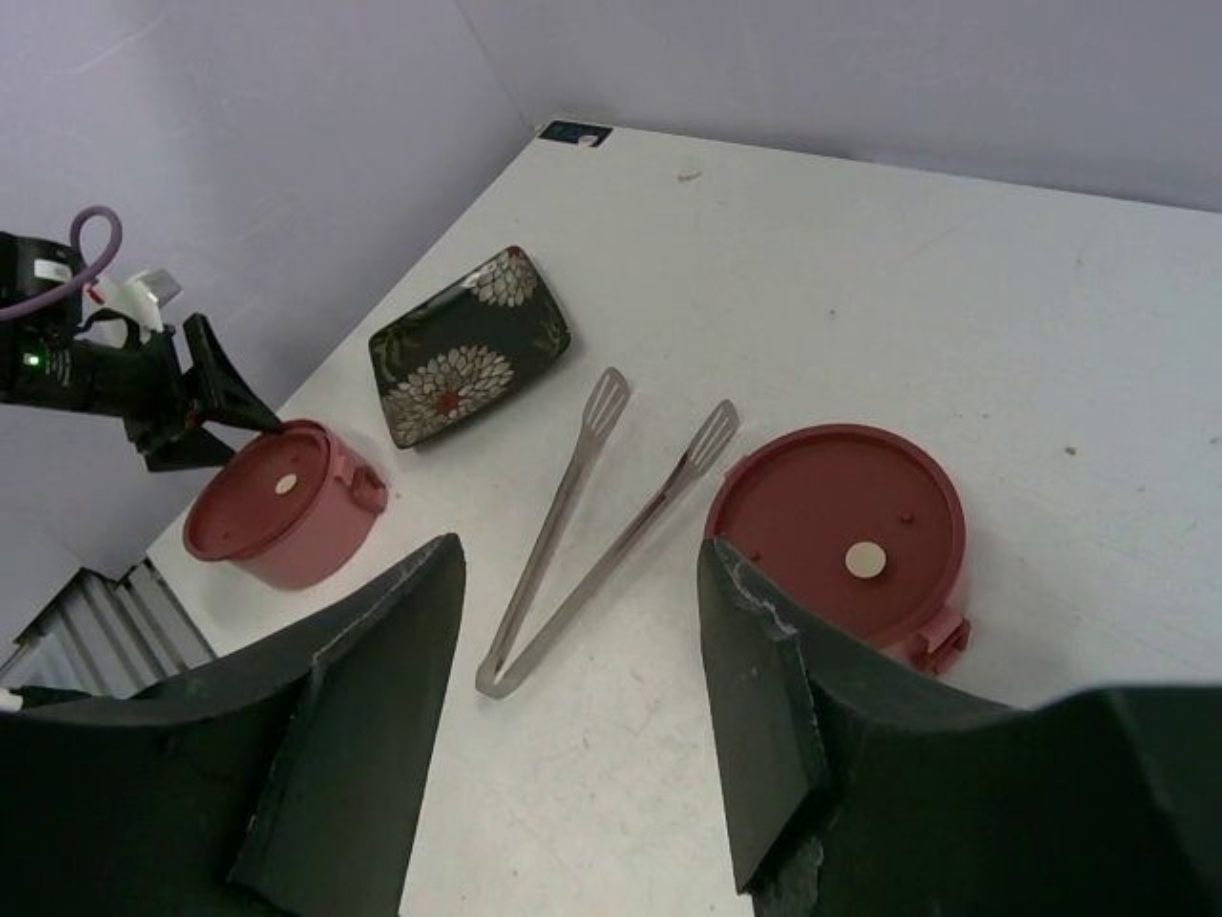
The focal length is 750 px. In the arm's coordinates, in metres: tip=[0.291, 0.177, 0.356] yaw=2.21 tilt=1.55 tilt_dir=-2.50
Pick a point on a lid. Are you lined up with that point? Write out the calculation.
Lid: at (842, 511)
Where the gripper would land if it went straight down: (836, 860)
Gap right in the picture: about 0.044 m
Gap up in the picture: about 0.169 m
Picture right, in the arm's axes = (cos(yaw), sin(yaw)) = (cos(2.21), sin(2.21)) = (-0.597, 0.803)
Picture up, in the arm's axes = (-sin(yaw), cos(yaw)) = (-0.803, -0.597)
Move = gap right * picture right + gap up * picture up = 0.044 * (-0.597, 0.803) + 0.169 * (-0.803, -0.597) = (-0.162, -0.066) m
Goal = tip + move = (0.291, 0.177) + (-0.162, -0.066) = (0.129, 0.111) m
Length of the move = sqrt((-0.162)^2 + (-0.066)^2) = 0.175 m
Lined up (within 0.02 m)? 0.175 >= 0.02, so no
